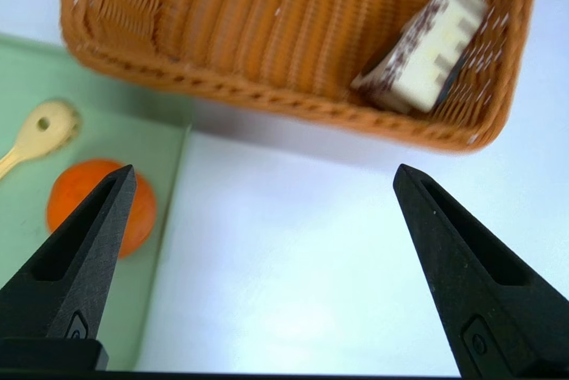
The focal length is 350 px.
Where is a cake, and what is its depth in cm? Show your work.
Pixel: (422, 61)
Edges: (403, 28), (456, 77)
Apparent size = √((456 − 403)² + (77 − 28)²) = 72 px
Physical size ≈ 4.9 cm
Distance = focal length × physical size / apparent size = 350 × 4.9 / 72 = 23.8 cm
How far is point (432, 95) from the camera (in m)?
0.225
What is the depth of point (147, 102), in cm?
29.9
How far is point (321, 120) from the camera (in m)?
0.217
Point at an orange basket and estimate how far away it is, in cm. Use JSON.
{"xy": [295, 104], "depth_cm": 21.5}
